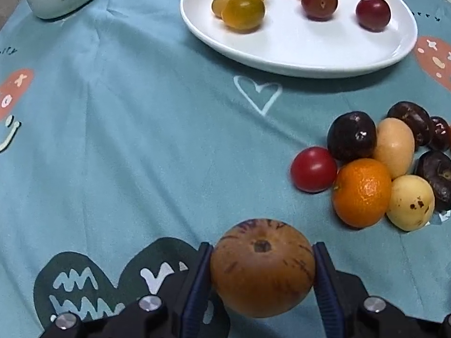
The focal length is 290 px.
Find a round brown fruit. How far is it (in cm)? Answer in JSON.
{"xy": [262, 266], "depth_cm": 9.8}
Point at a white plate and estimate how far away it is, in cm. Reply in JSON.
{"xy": [291, 44], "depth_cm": 26.2}
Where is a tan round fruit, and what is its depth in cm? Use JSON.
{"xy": [412, 200], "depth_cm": 16.9}
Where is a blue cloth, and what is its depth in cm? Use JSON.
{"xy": [144, 136], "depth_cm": 21.7}
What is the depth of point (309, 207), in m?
0.20
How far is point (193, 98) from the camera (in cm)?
23.4
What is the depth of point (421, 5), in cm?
32.6
